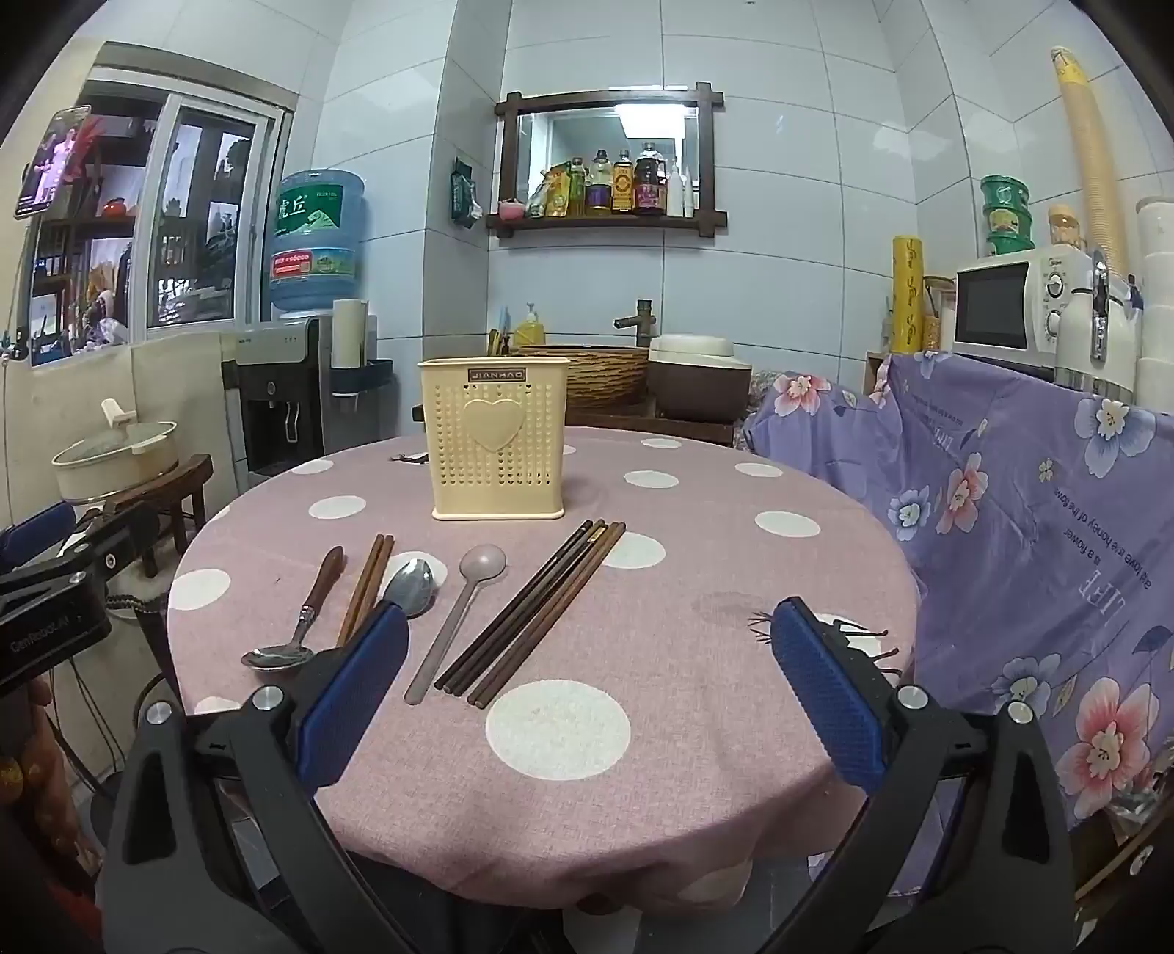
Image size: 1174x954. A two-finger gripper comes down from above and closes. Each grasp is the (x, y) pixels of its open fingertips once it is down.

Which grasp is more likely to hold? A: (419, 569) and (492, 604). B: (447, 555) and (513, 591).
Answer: B

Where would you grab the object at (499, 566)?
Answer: [[453, 582], [512, 561]]

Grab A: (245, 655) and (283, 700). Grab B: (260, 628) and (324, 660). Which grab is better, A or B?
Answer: A

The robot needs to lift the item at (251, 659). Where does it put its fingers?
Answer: [[254, 646], [310, 696]]

